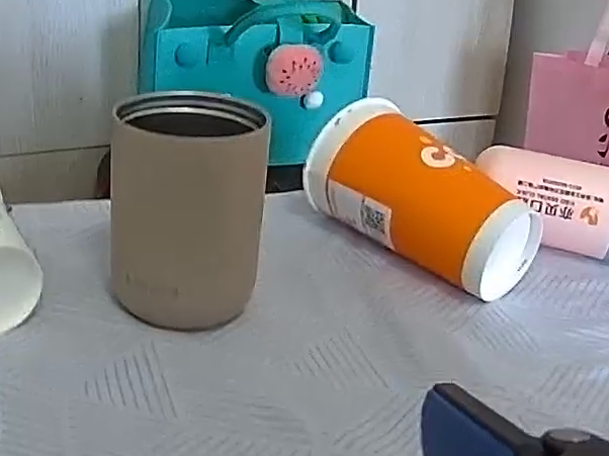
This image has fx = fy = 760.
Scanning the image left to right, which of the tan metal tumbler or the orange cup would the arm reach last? the orange cup
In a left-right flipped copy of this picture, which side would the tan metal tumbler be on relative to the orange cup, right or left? right
